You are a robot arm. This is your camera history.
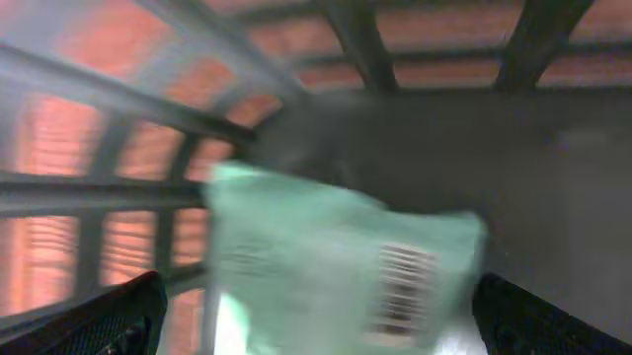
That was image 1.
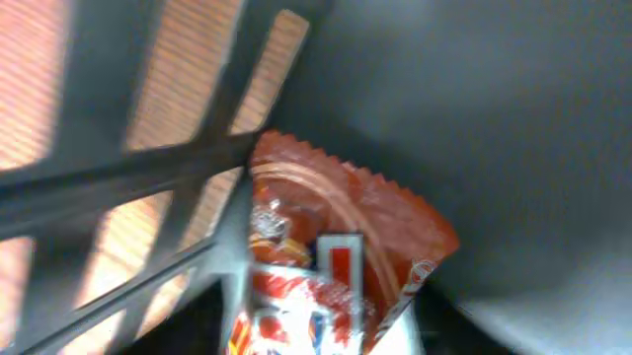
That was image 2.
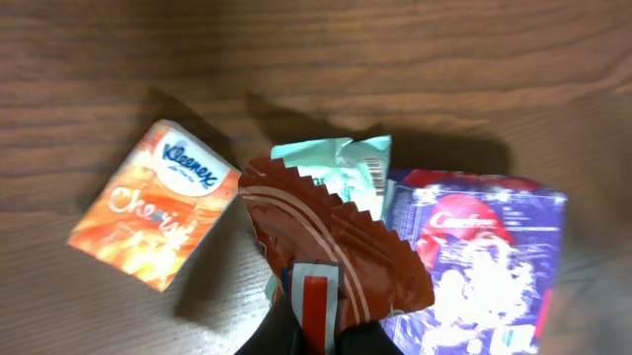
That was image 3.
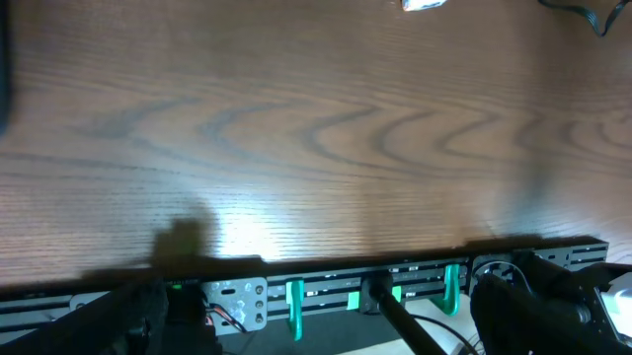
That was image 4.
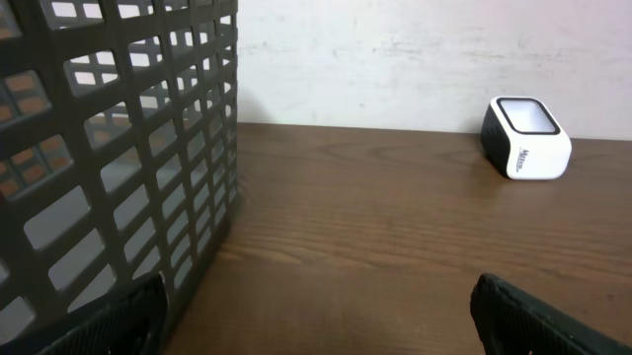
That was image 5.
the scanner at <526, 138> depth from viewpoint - 43.5cm.
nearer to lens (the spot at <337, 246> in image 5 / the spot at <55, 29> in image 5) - The spot at <55, 29> in image 5.
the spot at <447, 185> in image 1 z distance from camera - 13.2cm.
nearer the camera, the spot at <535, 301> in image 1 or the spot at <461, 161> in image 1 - The spot at <535, 301> in image 1.
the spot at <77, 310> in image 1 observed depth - 6.9cm.
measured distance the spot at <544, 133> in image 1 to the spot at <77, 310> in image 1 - 15.4cm.
